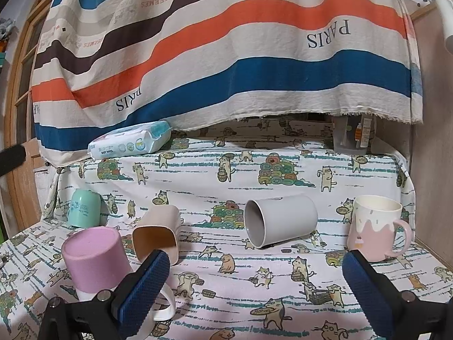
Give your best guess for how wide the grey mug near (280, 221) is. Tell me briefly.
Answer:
72 mm, roughly.
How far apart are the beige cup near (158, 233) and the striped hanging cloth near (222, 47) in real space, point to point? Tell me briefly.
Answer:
Approximately 378 mm.
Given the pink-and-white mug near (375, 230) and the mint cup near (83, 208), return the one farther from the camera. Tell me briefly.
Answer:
the mint cup
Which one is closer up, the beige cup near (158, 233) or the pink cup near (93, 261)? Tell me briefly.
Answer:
Looks like the pink cup.
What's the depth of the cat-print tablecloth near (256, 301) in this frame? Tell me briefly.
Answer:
Roughly 223 mm from the viewpoint.
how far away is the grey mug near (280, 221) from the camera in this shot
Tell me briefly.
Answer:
Close to 321 mm.
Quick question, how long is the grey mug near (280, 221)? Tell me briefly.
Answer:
Roughly 134 mm.
